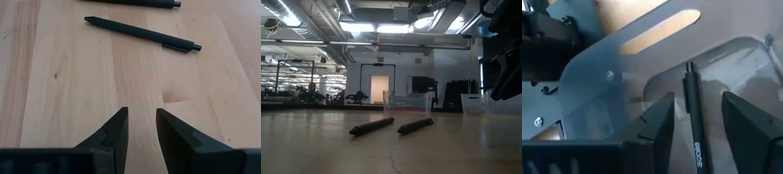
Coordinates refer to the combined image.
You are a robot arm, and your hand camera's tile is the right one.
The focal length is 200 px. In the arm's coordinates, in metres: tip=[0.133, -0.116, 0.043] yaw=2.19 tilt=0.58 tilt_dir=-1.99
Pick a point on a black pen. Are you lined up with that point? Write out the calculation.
Black pen: at (693, 101)
Where the gripper would land: (712, 99)
Offset right in the picture: about -0.013 m
Offset up in the picture: about -0.002 m
Picture right, in the arm's axes = (cos(yaw), sin(yaw)) = (cos(2.19), sin(2.19)) = (-0.580, 0.814)
Picture up, in the arm's axes = (-sin(yaw), cos(yaw)) = (-0.814, -0.580)
Move = offset right * picture right + offset up * picture up = -0.013 * (-0.580, 0.814) + (-0.002) * (-0.814, -0.580) = (0.009, -0.009) m
Goal = tip + move = (0.133, -0.116) + (0.009, -0.009) = (0.142, -0.125) m
Distance to move = sqrt(0.009^2 + (-0.009)^2) = 0.013 m
Lined up (within 0.02 m)? 0.013 < 0.02, so yes
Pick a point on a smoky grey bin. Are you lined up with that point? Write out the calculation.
Smoky grey bin: at (772, 71)
Where the gripper would land: (712, 99)
Offset right in the picture: about 0.048 m
Offset up in the picture: about 0.021 m
Picture right, in the arm's axes = (cos(yaw), sin(yaw)) = (cos(2.19), sin(2.19)) = (-0.580, 0.814)
Picture up, in the arm's axes = (-sin(yaw), cos(yaw)) = (-0.814, -0.580)
Move = offset right * picture right + offset up * picture up = 0.048 * (-0.580, 0.814) + 0.021 * (-0.814, -0.580) = (-0.045, 0.027) m
Goal = tip + move = (0.133, -0.116) + (-0.045, 0.027) = (0.088, -0.089) m
Distance to move = sqrt((-0.045)^2 + 0.027^2) = 0.052 m
Lined up (within 0.02 m)? 0.052 >= 0.02, so no
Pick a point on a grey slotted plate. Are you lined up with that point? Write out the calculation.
Grey slotted plate: at (664, 29)
Where the gripper would land: (712, 99)
Offset right in the picture: about -0.042 m
Offset up in the picture: about 0.065 m
Picture right, in the arm's axes = (cos(yaw), sin(yaw)) = (cos(2.19), sin(2.19)) = (-0.580, 0.814)
Picture up, in the arm's axes = (-sin(yaw), cos(yaw)) = (-0.814, -0.580)
Move = offset right * picture right + offset up * picture up = -0.042 * (-0.580, 0.814) + 0.065 * (-0.814, -0.580) = (-0.029, -0.072) m
Goal = tip + move = (0.133, -0.116) + (-0.029, -0.072) = (0.104, -0.188) m
Distance to move = sqrt((-0.029)^2 + (-0.072)^2) = 0.078 m
Lined up (within 0.02 m)? 0.078 >= 0.02, so no
